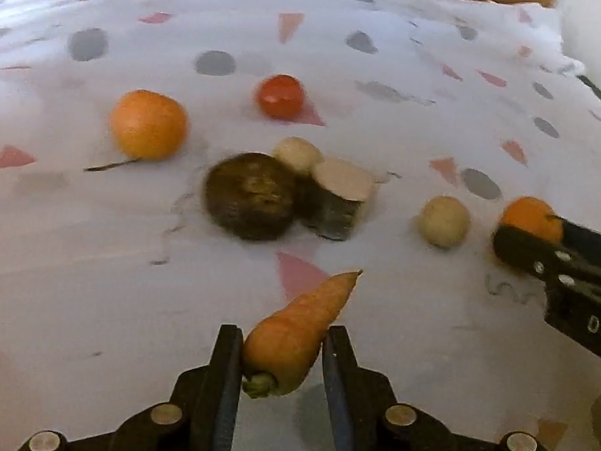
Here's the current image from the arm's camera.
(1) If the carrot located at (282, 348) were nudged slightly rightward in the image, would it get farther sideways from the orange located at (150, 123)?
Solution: yes
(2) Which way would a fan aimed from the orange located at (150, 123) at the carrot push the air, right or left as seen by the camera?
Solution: right
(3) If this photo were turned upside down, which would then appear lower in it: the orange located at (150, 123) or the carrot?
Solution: the orange
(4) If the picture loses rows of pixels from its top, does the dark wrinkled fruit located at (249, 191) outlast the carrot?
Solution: no
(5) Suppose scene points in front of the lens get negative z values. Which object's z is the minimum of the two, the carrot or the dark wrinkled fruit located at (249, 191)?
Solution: the dark wrinkled fruit
